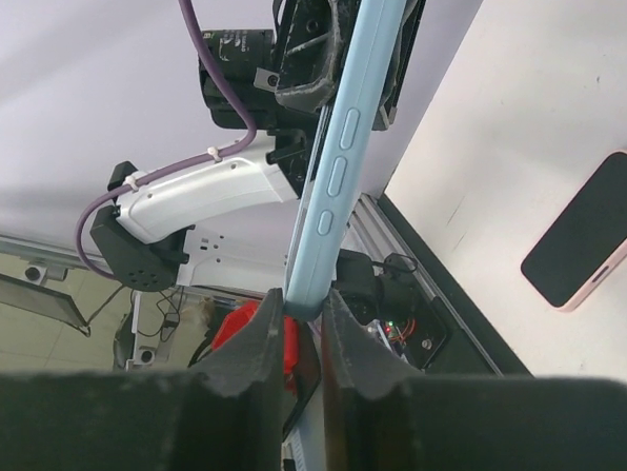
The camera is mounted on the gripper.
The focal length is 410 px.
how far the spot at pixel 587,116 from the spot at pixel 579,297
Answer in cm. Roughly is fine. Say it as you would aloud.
nineteen centimetres
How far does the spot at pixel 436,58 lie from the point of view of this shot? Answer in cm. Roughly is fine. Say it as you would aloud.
seventy-five centimetres
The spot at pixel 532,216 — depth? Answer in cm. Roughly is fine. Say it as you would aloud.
forty-six centimetres
